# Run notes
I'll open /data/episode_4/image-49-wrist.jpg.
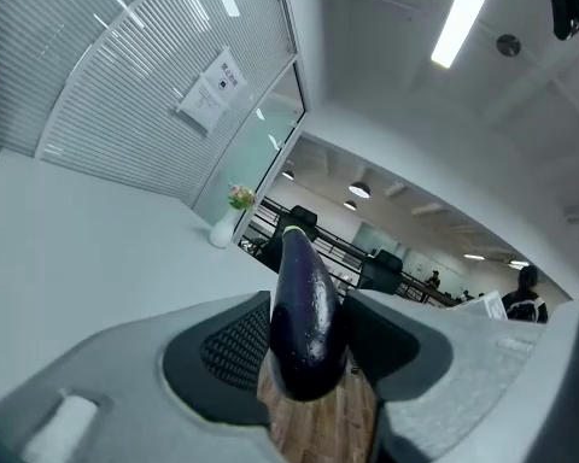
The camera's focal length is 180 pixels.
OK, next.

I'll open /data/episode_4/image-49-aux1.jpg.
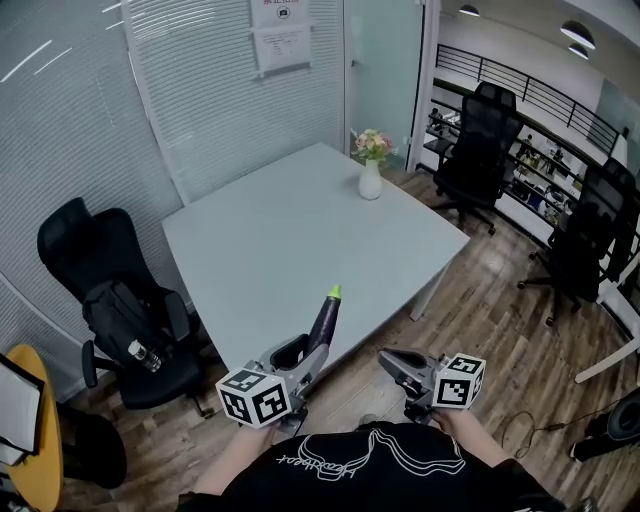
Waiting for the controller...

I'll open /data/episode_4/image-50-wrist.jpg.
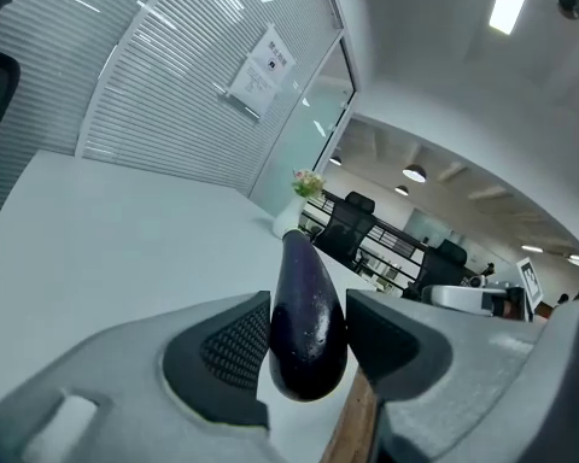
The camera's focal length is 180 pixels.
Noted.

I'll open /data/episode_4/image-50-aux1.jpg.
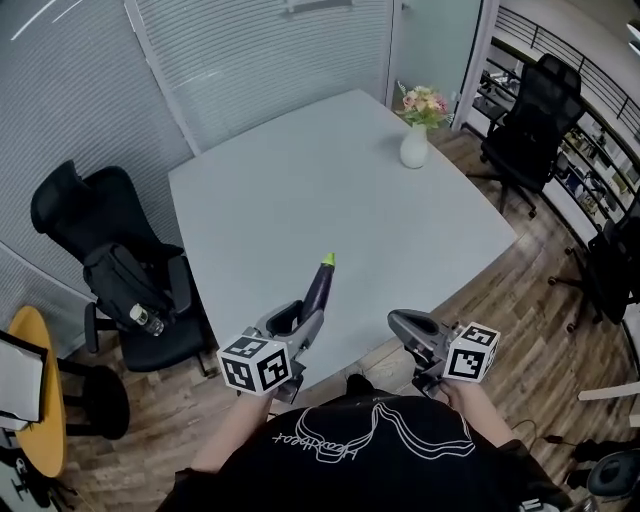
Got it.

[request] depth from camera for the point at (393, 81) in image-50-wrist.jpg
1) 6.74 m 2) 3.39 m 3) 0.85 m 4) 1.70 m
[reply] 4) 1.70 m
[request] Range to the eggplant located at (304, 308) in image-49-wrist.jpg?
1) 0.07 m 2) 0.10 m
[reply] 2) 0.10 m
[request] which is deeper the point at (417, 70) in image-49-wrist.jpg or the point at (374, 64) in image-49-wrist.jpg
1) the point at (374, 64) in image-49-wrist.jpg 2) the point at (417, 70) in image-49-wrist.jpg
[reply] 1) the point at (374, 64) in image-49-wrist.jpg
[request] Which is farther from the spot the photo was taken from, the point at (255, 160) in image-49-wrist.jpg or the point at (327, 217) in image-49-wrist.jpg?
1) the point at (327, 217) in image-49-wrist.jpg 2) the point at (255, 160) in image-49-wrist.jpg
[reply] 1) the point at (327, 217) in image-49-wrist.jpg
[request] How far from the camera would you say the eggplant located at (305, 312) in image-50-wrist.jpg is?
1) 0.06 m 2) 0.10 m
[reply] 2) 0.10 m
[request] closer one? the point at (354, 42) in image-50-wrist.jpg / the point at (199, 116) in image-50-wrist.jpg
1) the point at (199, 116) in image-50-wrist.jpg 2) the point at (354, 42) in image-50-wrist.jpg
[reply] 1) the point at (199, 116) in image-50-wrist.jpg
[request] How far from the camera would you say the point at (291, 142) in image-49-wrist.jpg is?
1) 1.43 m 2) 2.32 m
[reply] 2) 2.32 m
